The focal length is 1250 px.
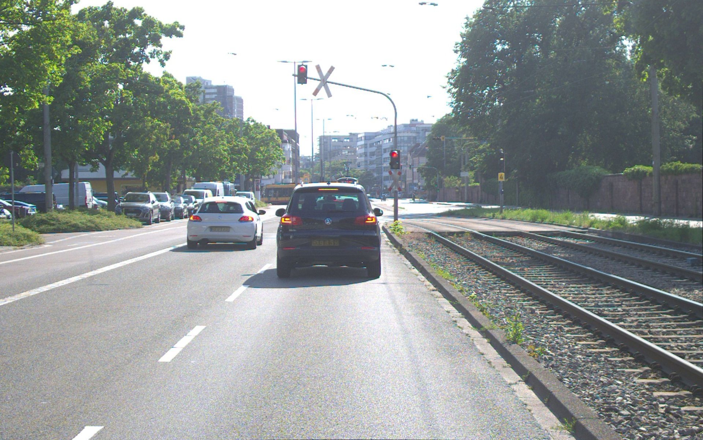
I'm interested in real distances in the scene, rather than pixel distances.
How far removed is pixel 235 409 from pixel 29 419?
4.47ft

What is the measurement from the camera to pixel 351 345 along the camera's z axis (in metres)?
12.0

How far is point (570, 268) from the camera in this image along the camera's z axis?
24533 millimetres

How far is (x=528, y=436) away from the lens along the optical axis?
7749 millimetres

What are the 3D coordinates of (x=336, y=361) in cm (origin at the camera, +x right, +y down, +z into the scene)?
(-11, 125, 1080)

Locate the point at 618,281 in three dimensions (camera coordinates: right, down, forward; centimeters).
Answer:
(440, 107, 2053)

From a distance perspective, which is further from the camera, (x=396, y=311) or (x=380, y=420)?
(x=396, y=311)

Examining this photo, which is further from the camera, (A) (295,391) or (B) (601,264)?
(B) (601,264)

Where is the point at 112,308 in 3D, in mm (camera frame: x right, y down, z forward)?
(-2987, 1166, 15826)

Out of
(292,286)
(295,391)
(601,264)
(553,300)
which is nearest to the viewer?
(295,391)

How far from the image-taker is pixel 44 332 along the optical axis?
42.9 feet

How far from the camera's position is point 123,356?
36.8ft

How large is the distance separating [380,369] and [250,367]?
109 cm

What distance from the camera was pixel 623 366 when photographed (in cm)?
1092

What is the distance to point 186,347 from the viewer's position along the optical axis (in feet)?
39.2

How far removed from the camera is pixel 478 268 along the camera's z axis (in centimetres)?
2440

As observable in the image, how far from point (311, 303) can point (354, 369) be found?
20.1 feet

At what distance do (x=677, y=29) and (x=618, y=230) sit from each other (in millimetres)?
6457

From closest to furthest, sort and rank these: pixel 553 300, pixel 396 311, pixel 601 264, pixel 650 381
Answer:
pixel 650 381, pixel 396 311, pixel 553 300, pixel 601 264

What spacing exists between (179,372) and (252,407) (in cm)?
190

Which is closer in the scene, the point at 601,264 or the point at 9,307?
the point at 9,307

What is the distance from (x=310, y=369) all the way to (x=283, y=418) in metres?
2.23

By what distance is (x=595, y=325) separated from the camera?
1383 cm
